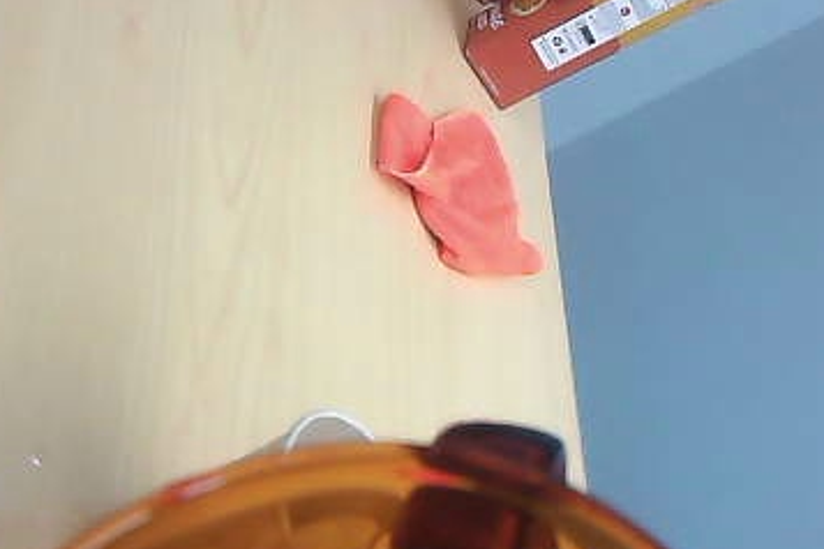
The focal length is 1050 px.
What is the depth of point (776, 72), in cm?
233.8
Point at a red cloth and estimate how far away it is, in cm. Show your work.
Position in the image: (446, 160)
Edge pixels: (419, 109), (485, 274)
Size in the image = √((485 − 419)² + (274 − 109)²) = 178 px
Actual size ≈ 12.3 cm
Depth = focal length × actual size ÷ size in the image = 1050 × 12.3 ÷ 178 = 72.6 cm
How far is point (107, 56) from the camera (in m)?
0.483
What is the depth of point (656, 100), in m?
2.514
